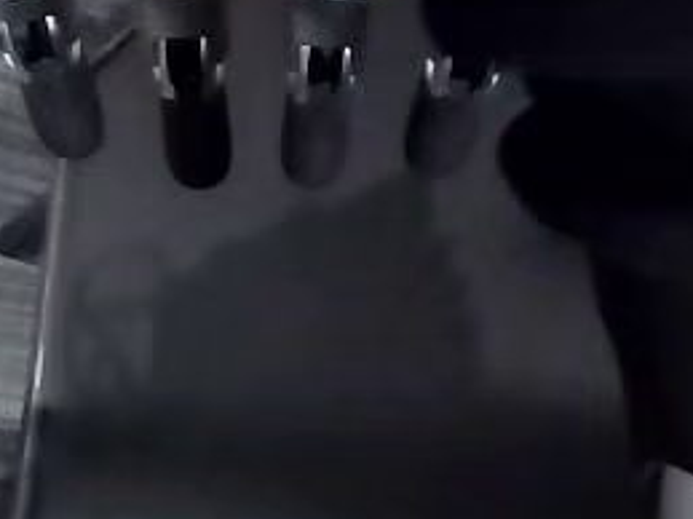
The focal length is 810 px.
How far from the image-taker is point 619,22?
5.3 centimetres

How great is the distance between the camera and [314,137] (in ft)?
0.50

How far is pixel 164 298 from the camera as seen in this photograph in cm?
26.7

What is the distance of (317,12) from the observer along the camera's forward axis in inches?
5.36

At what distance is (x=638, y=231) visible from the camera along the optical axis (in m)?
0.06

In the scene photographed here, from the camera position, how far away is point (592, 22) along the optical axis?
2.14 inches

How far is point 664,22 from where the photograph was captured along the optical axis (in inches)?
2.02
